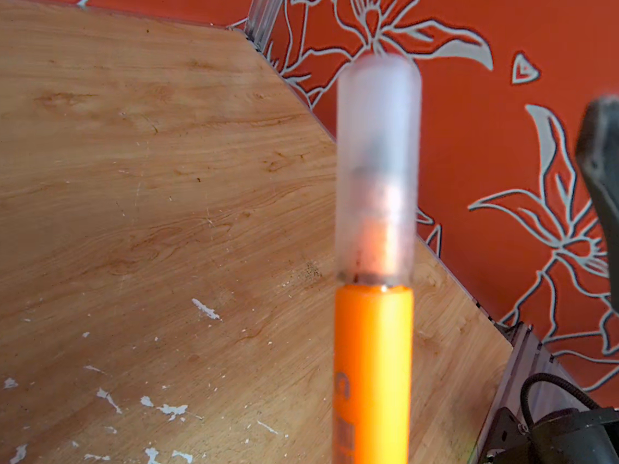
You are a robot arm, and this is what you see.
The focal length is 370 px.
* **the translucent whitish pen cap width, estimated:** 1.4 centimeters
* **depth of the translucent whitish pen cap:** 6.0 centimeters
